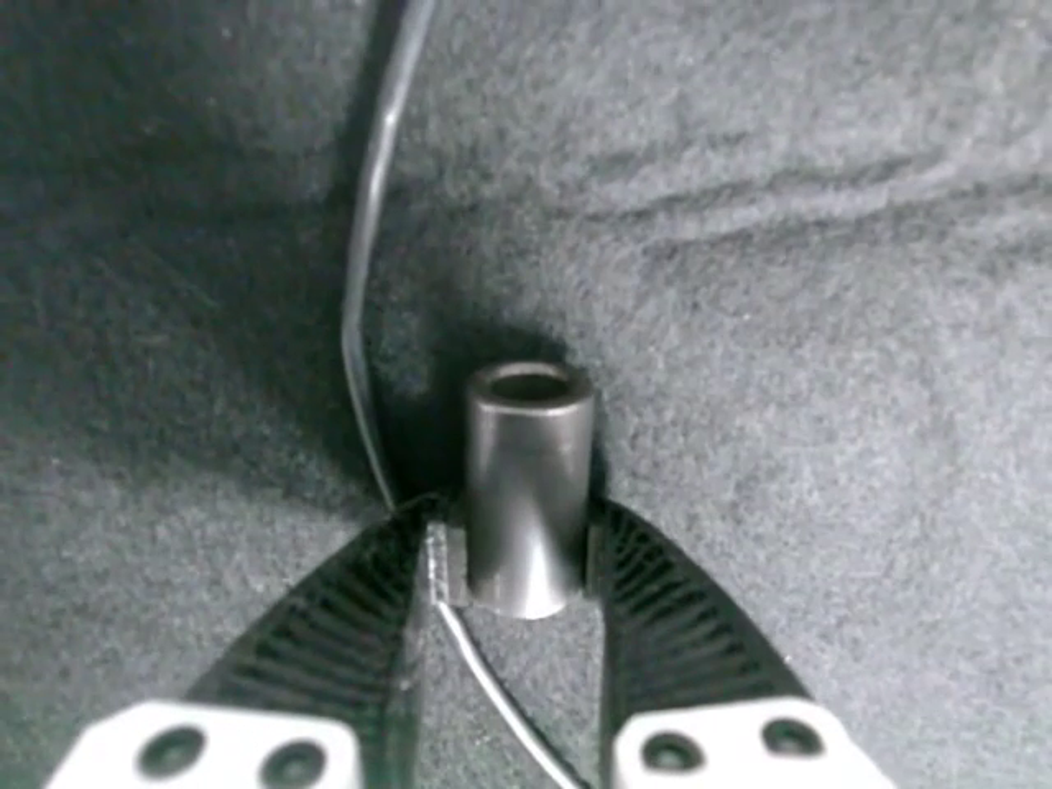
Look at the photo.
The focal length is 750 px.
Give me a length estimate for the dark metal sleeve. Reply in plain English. That's around 4.4 cm.
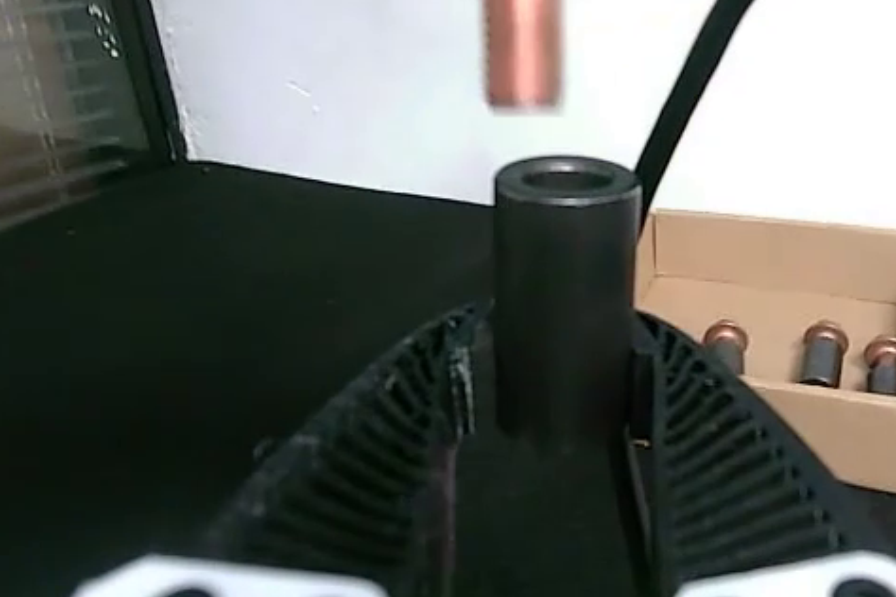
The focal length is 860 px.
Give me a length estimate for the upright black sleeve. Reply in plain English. That's around 4.3 cm.
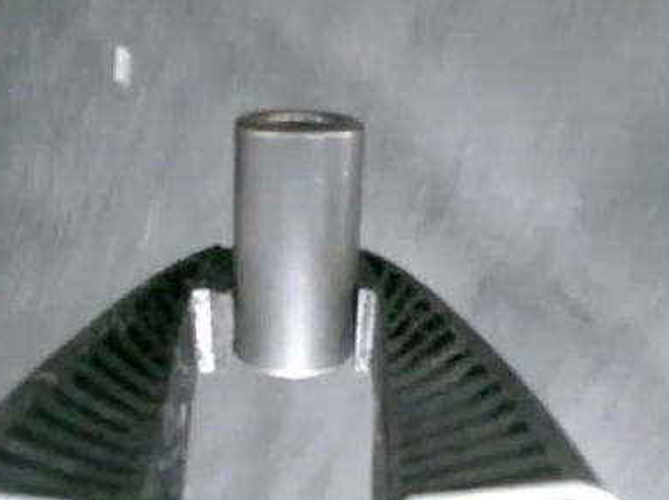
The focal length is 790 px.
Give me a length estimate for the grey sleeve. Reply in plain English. That's around 4.2 cm.
